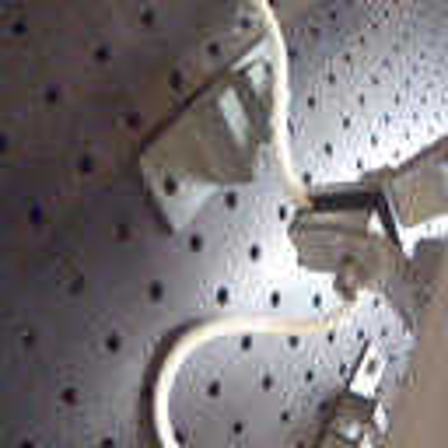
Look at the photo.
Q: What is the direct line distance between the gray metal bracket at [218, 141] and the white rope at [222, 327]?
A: 6.2 centimeters
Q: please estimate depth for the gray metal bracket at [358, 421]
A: 22.9 centimeters
